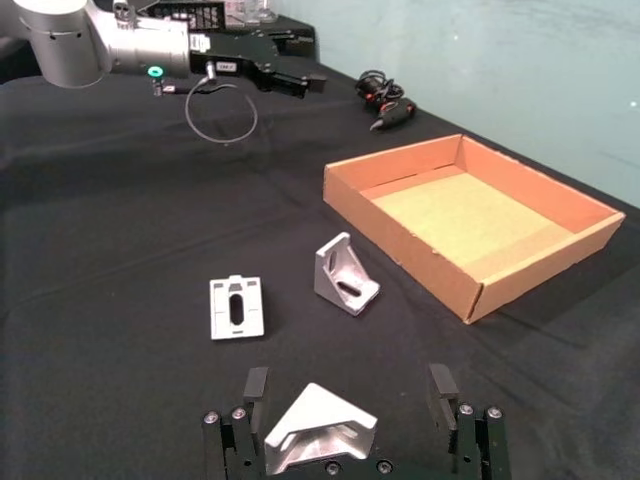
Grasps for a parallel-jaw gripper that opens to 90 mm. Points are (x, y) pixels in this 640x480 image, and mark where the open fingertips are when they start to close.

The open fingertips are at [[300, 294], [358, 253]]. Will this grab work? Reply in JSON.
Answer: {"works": true}

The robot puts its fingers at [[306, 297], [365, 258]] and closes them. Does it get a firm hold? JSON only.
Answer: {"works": true}

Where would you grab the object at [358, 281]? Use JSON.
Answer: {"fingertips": [[307, 307], [367, 252]]}

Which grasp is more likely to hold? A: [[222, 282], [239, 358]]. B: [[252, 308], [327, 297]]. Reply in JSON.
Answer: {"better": "A", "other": "finger_hits_object"}

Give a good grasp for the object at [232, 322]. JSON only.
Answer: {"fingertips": [[196, 320], [277, 314]]}

